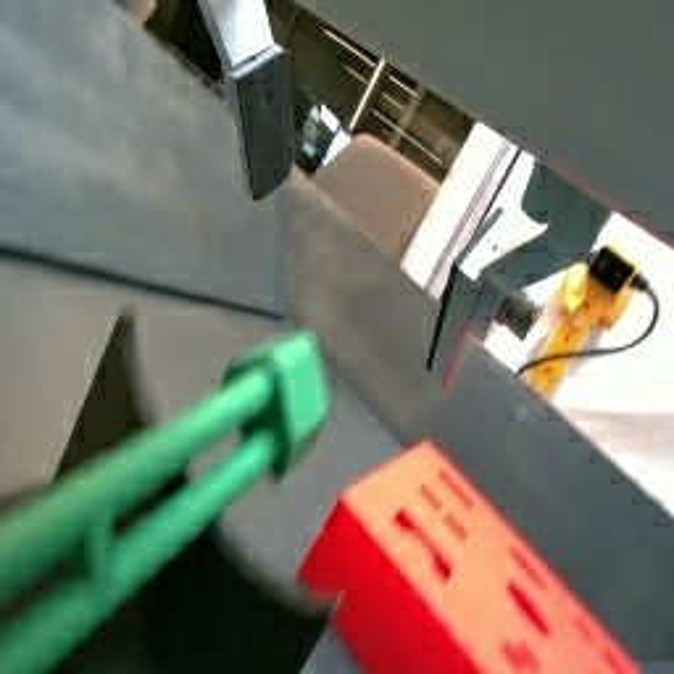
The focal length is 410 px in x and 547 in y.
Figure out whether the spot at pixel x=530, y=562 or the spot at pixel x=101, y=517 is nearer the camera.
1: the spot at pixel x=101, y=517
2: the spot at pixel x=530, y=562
1
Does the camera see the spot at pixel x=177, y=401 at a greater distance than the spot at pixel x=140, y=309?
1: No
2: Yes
1
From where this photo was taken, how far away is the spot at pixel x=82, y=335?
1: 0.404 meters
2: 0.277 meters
2
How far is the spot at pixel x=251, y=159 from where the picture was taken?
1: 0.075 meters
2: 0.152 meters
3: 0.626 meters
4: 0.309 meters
2
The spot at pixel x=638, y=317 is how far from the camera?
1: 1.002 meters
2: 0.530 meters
2
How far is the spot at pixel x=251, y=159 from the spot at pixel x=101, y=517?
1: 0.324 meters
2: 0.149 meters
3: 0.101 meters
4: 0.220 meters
3
